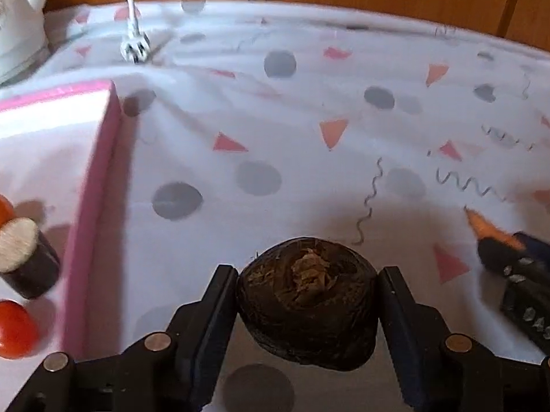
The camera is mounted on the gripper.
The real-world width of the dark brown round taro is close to 1.8 inches.
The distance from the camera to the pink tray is 7.0 inches.
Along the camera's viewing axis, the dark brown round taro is 3.9 inches out.
